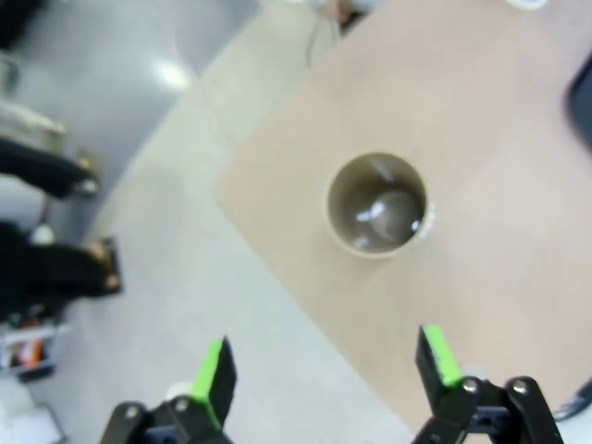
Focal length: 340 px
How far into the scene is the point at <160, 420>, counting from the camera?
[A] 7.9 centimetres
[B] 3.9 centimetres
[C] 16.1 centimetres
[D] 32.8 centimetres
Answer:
[A] 7.9 centimetres
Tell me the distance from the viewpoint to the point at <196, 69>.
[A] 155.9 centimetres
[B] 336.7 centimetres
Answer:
[A] 155.9 centimetres
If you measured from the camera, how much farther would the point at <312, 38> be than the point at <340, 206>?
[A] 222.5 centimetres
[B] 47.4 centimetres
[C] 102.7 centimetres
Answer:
[C] 102.7 centimetres
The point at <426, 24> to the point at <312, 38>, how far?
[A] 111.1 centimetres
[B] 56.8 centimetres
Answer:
[A] 111.1 centimetres
